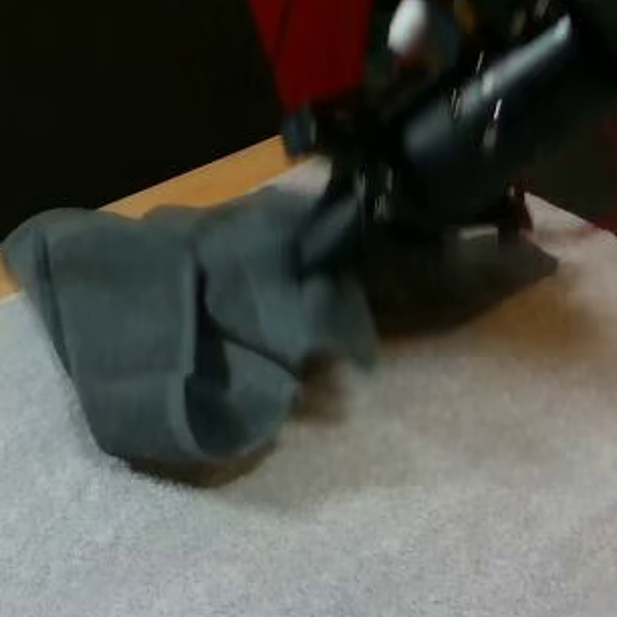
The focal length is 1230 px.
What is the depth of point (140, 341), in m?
0.649
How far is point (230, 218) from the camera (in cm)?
73.4
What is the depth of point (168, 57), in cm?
93.5
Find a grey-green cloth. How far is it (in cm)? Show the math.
Location: (186, 317)
Edge pixels: (55, 345), (370, 312)
Apparent size = √((370 − 55)² + (345 − 312)²) = 317 px
True size ≈ 17.4 cm
Depth = focal length × true size / apparent size = 1230 × 17.4 / 317 = 67.5 cm
